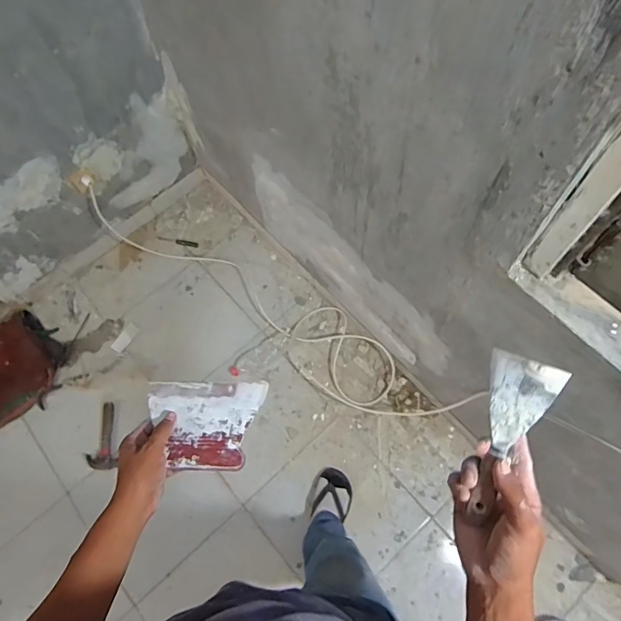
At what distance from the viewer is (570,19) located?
1.337 ft

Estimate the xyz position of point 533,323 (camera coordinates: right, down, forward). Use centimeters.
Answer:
(37.6, 2.2, 76.1)

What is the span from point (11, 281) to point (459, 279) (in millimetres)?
1516

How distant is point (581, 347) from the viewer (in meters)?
0.697

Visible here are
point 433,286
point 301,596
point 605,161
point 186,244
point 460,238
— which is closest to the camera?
point 605,161

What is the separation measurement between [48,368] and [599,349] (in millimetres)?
1638

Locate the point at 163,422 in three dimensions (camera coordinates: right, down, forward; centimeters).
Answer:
(-19.9, 15.2, 61.3)

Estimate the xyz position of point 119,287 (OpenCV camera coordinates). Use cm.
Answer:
(-73.6, -9.0, 174.4)

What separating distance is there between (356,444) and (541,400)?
1062mm

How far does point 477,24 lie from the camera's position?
0.487 metres

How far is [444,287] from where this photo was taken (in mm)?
924

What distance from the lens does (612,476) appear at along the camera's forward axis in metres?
0.878

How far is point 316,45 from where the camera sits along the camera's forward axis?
726 millimetres

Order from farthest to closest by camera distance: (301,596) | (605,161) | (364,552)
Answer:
1. (364,552)
2. (301,596)
3. (605,161)

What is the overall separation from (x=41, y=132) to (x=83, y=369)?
77.2 centimetres

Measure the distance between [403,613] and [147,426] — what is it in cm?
104.0

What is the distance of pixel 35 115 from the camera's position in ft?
4.134

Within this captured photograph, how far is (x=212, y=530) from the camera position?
4.421 ft

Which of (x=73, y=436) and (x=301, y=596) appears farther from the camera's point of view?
(x=73, y=436)

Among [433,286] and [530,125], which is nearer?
[530,125]

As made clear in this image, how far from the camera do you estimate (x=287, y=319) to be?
1635 mm

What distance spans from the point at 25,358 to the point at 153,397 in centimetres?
124.1

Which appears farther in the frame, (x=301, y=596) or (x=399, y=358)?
(x=399, y=358)
